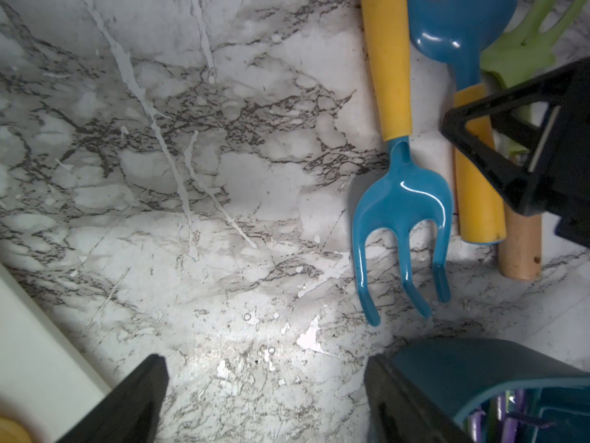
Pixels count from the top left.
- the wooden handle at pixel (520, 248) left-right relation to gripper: right
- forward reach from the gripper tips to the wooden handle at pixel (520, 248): 0.089 m
